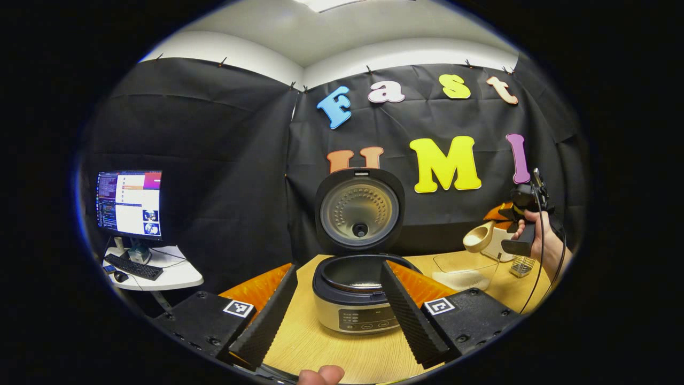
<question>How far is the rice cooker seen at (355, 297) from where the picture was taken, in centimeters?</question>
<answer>Roughly 22 cm</answer>
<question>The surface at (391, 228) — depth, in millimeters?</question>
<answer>Roughly 412 mm</answer>
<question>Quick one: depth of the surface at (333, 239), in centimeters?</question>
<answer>Roughly 42 cm</answer>
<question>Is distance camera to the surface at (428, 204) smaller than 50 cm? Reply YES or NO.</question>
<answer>NO</answer>
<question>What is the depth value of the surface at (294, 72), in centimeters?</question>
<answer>Roughly 153 cm</answer>
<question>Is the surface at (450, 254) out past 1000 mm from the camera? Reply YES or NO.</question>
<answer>NO</answer>
